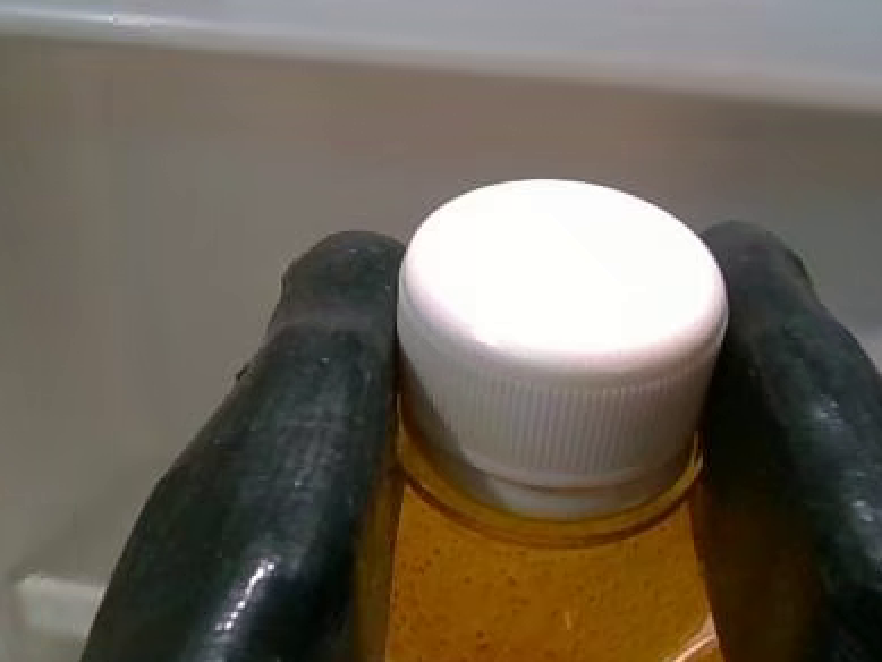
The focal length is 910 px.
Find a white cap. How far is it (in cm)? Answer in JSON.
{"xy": [561, 329], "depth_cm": 7.0}
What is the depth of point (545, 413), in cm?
6.9
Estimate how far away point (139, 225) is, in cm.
32.2
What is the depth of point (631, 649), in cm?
8.7
